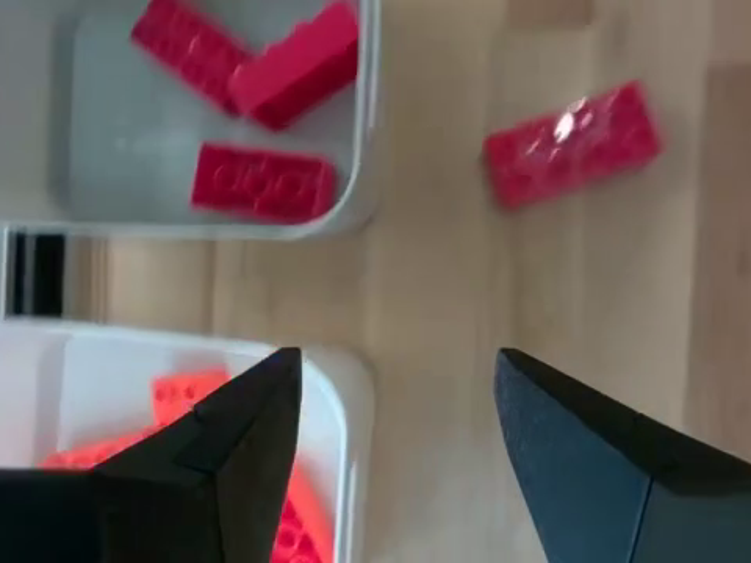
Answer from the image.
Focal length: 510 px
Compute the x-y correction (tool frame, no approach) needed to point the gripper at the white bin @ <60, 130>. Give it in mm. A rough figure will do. 172 mm left, 42 mm up
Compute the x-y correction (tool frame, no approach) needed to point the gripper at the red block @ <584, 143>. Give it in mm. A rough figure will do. 79 mm right, 40 mm up
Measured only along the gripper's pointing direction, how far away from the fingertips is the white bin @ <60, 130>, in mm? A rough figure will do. 185 mm
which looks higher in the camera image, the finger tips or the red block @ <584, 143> the red block @ <584, 143>
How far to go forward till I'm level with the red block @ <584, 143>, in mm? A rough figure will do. 112 mm
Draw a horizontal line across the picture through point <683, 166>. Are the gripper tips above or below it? below
